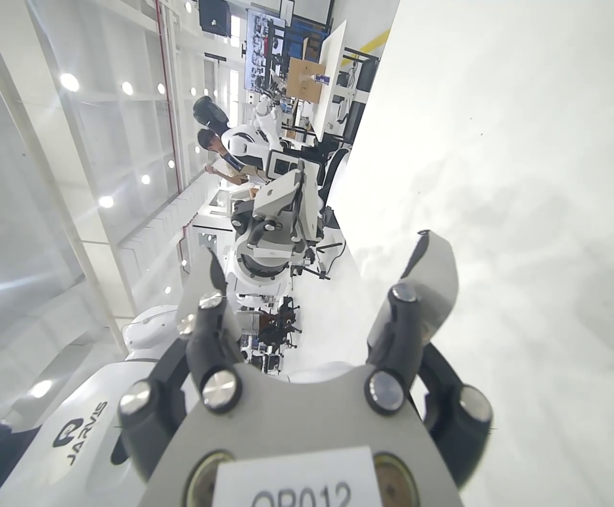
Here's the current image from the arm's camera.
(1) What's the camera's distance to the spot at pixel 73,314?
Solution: About 144.8 in.
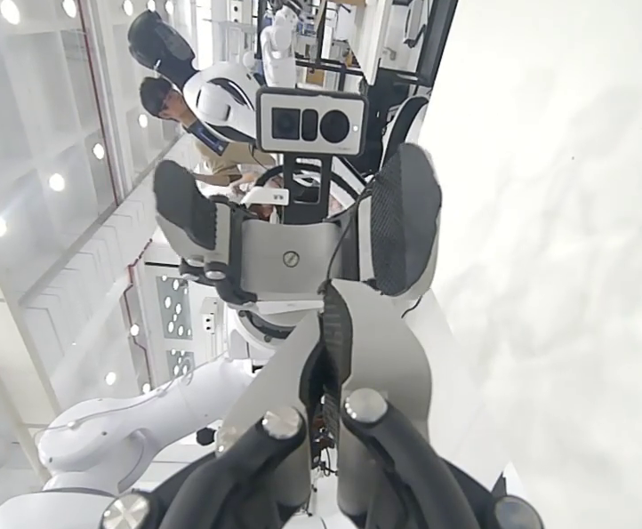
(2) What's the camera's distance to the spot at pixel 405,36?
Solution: About 114.5 in.
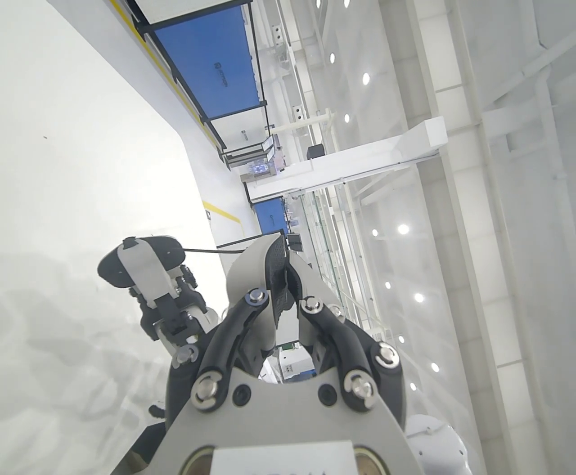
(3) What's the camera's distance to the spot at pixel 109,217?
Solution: About 11.7 in.
